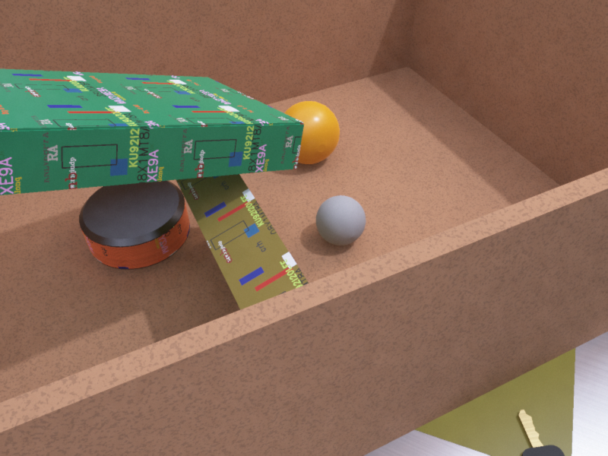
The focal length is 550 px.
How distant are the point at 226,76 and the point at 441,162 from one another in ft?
0.782

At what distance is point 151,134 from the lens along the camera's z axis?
286 mm

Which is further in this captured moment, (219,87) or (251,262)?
(219,87)

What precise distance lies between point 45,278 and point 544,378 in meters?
0.380

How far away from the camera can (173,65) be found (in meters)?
0.535

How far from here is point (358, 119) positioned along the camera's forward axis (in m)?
0.589

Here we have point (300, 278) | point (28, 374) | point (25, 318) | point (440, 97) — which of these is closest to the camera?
point (300, 278)

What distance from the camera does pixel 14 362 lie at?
38.2cm

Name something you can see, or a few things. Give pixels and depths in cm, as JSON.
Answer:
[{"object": "can", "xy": [135, 223], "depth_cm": 42.9}, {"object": "ball", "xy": [340, 220], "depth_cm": 42.8}]

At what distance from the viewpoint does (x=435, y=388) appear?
31.5 centimetres

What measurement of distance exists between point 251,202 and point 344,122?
0.878ft

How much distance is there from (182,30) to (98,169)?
288mm

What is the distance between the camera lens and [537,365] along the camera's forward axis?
0.373 m

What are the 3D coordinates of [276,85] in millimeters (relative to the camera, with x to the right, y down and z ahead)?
(-31, -158, 603)

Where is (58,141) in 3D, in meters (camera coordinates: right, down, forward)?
(-0.116, -0.041, 0.258)

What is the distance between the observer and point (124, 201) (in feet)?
1.469

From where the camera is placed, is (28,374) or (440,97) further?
(440,97)

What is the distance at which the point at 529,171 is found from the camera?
52.2 centimetres
